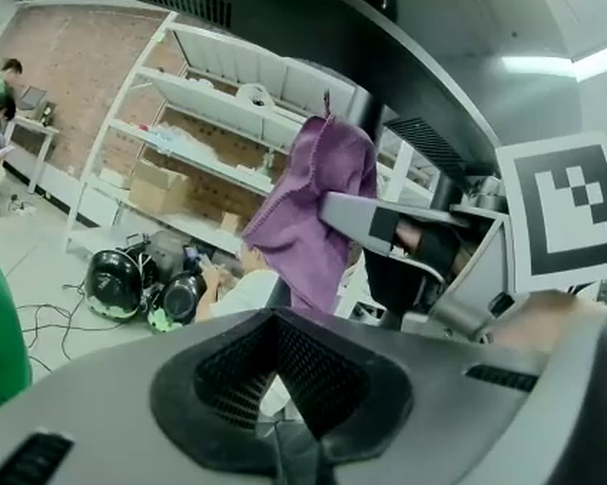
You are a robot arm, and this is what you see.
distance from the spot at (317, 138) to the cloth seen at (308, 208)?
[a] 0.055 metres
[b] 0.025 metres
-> a
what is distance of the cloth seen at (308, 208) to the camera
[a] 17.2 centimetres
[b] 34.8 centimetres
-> a
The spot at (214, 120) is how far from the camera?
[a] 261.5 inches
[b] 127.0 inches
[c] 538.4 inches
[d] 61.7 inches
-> d
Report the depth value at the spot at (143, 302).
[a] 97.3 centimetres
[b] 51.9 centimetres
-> a
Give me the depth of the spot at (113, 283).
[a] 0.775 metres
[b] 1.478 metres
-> a
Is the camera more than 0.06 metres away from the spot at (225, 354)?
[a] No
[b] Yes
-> b
